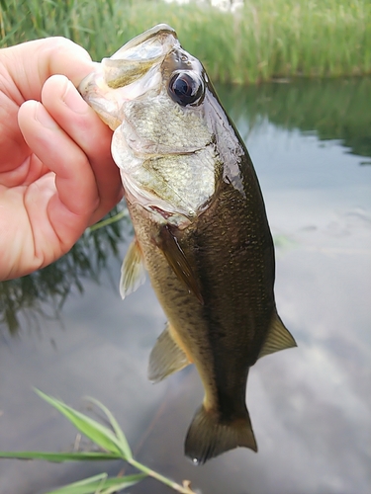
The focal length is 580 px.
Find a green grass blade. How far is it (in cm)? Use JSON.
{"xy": [86, 425], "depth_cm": 41.8}
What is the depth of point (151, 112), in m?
0.310
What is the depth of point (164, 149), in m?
0.319
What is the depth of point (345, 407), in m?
0.494
